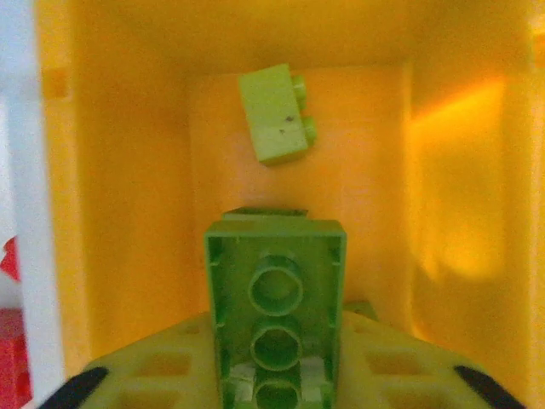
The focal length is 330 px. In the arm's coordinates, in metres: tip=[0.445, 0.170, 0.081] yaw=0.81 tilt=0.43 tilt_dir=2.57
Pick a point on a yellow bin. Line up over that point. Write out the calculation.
Yellow bin: pixel (129, 170)
Spot straight below the gripper: (278, 331)
Offset right in the image ≈ -0.046 m
Offset up in the image ≈ 0.046 m
Image right, in the arm's axes = (cos(yaw), sin(yaw)) = (cos(0.81), sin(0.81)) = (0.689, 0.724)
Image up, in the arm's axes = (-sin(yaw), cos(yaw)) = (-0.724, 0.689)
Move = offset right · image right + offset up · image up = -0.046 · (0.689, 0.724) + 0.046 · (-0.724, 0.689) = (-0.065, -0.002) m
Goal = tip + move = (0.445, 0.170) + (-0.065, -0.002) = (0.380, 0.168) m
Distance to move = √((-0.065)² + (-0.002)²) = 0.065 m
Already lined up (within 0.02 m)? 0.065 ≥ 0.02, so no
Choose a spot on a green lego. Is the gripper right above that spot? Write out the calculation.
Green lego: pixel (274, 290)
Spot straight below the gripper: (278, 331)
Offset right in the image ≈ 0.000 m
Offset up in the image ≈ 0.017 m
Image right, in the arm's axes = (cos(yaw), sin(yaw)) = (cos(0.81), sin(0.81)) = (0.689, 0.724)
Image up, in the arm's axes = (-sin(yaw), cos(yaw)) = (-0.724, 0.689)
Move = offset right · image right + offset up · image up = 0.000 · (0.689, 0.724) + 0.017 · (-0.724, 0.689) = (-0.012, 0.012) m
Goal = tip + move = (0.445, 0.170) + (-0.012, 0.012) = (0.433, 0.182) m
Distance to move = √((-0.012)² + 0.012²) = 0.017 m
Lined up (within 0.02 m)? 0.017 < 0.02, so yes
